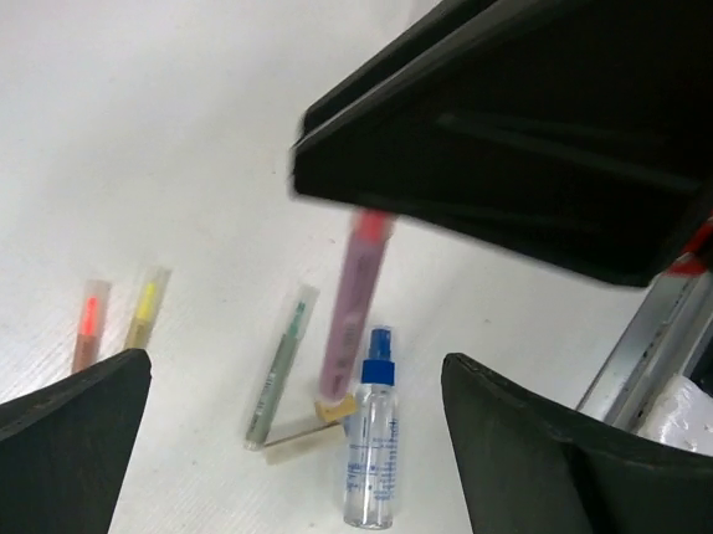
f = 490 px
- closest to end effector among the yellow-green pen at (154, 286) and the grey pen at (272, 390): the grey pen
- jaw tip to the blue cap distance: 183 mm
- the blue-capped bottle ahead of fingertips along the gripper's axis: 60 mm
